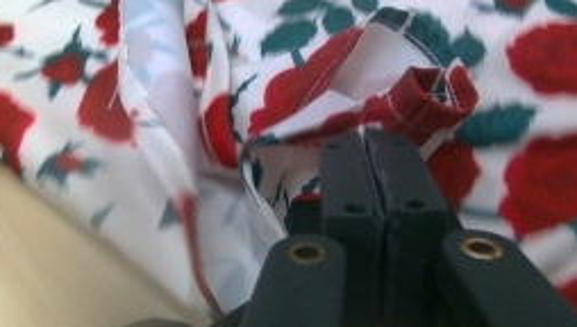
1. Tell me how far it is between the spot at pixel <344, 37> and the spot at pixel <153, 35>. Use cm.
5.3
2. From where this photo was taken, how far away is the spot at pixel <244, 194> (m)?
0.115
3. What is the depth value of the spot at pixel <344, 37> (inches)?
5.5
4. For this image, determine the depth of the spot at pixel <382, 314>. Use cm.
7.7
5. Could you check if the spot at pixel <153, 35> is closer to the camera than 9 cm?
nope
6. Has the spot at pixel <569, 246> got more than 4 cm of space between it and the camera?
yep
